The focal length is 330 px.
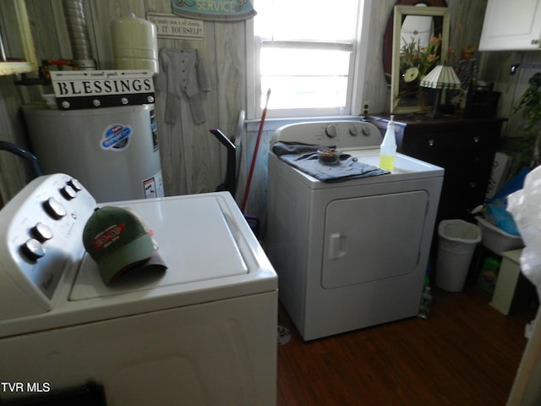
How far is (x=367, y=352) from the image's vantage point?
175 centimetres

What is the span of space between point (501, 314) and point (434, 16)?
208 cm

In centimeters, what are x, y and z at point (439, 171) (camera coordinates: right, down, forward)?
(85, -16, 167)

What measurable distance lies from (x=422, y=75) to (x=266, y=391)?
235 cm

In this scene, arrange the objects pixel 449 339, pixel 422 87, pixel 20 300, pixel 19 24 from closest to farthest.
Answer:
pixel 20 300, pixel 19 24, pixel 449 339, pixel 422 87

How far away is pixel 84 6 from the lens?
1.78 meters

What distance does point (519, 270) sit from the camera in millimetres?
1916

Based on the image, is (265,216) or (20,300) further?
(265,216)

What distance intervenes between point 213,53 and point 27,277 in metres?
1.79

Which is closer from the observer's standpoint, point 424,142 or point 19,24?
point 19,24

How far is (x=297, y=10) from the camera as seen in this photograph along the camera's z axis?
218cm

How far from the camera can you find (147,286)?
76 cm

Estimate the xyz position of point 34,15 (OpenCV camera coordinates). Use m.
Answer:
(-1.21, -0.96, 1.71)

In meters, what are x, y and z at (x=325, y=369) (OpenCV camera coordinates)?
(0.27, 0.82, 1.65)

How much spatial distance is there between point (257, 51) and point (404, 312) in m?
1.86

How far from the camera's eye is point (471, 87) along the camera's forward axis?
2.32 m

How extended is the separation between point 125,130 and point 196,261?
91 cm

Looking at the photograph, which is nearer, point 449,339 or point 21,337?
point 21,337

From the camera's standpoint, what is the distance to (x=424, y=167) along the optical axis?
5.57ft

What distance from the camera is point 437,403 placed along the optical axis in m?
1.48

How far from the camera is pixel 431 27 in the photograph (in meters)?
2.44

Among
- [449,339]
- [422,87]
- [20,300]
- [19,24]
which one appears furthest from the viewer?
[422,87]

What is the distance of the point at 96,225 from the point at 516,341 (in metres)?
2.15
